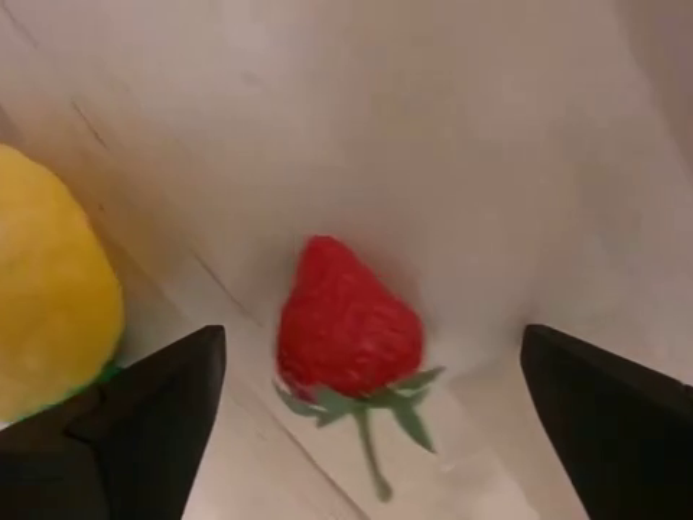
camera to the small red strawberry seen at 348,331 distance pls 86 mm
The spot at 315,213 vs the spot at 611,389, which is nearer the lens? the spot at 611,389
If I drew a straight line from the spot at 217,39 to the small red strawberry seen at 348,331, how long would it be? 62 mm
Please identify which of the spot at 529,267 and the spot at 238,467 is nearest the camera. the spot at 529,267
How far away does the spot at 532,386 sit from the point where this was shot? 104 mm
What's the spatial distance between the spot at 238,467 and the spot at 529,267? 103 mm
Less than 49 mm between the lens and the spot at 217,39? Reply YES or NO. NO
